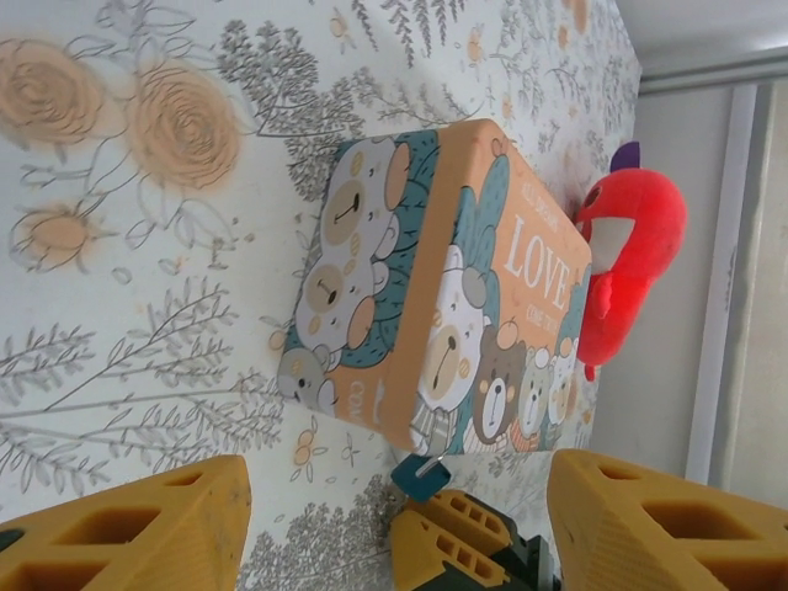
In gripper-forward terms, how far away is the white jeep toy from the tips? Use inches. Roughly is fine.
not visible
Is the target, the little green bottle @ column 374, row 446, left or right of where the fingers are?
not in the image
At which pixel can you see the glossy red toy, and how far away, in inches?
column 628, row 246, 17 inches
